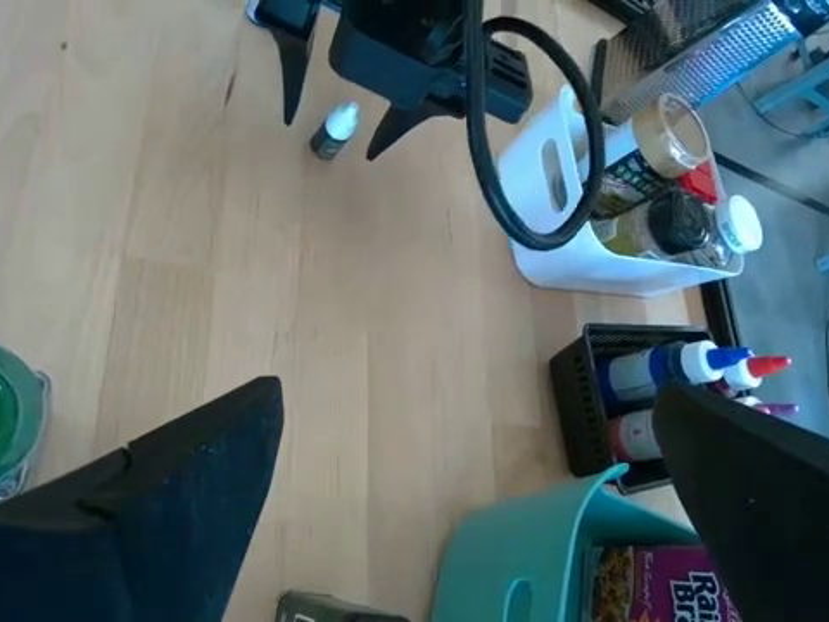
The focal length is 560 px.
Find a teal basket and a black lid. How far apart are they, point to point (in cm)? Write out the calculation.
Teal basket: at (515, 555), depth ~ 26.5 cm
Black lid: at (676, 213), depth ~ 38.4 cm
Offset in the image plane ~ 22.4 cm
Depth offset = 38.4 - 26.5 = 11.9 cm
Straight-line distance = sqrt(offset in the image plane**2 + depth offset**2) = sqrt(22.4**2 + 11.9**2) = 25.4 cm
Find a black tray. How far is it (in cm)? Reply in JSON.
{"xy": [610, 339], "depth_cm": 41.1}
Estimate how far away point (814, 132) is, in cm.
327.5
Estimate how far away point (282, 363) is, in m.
0.315
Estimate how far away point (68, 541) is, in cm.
5.1
